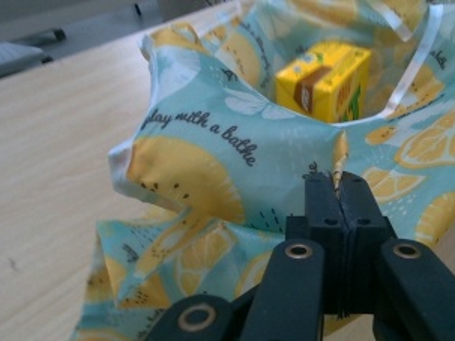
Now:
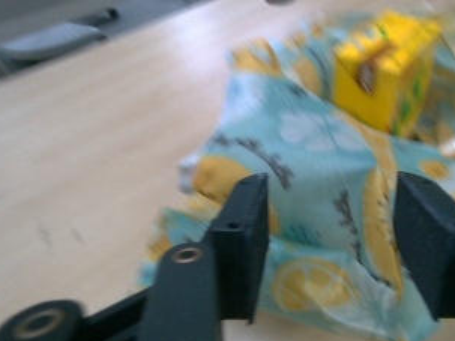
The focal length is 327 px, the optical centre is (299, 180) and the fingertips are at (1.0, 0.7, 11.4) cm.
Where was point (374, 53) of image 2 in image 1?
[310, 74]
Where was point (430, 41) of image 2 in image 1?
[361, 62]
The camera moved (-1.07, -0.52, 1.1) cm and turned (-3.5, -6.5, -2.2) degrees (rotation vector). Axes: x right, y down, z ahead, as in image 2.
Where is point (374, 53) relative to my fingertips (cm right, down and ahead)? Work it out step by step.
In image 1: (310, 74)
Lens distortion: small
Without the rotation = (310, 74) rotated by (3.5, 6.5, 2.2) degrees = (353, 51)
Disparity in x = 353 - 374 = -21 px
Pixels from centre = 353 - 299 = 54 px
Depth = (focal length * move right - pixels from centre * move ahead) / disparity = (327 * (-1.07) - 54 * 1.1) / (-21) = (-349.89 - 59.4) / (-21) = -409.29 / (-21) = 19.5 cm
Right of the camera = (x - centre x) * depth / focal length = (374 - 299) * 19.5 / 327 = 4.5 cm
Down from the camera = (y - centre y) * depth / focal length = (53 - 180) * 19.5 / 327 = -7.6 cm
Offset = (right, down, depth) - fingertips = (4.5, -7.6, 19.5) - (1.0, 0.7, 11.4) = (3.5, -8.3, 8.1) cm
Would closing now pinch that exact spot? no
